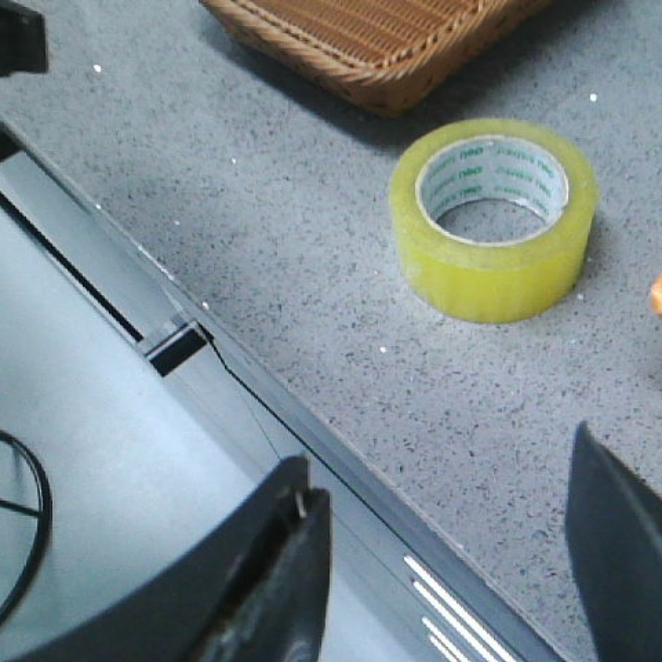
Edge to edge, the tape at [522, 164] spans 10.2 centimeters.
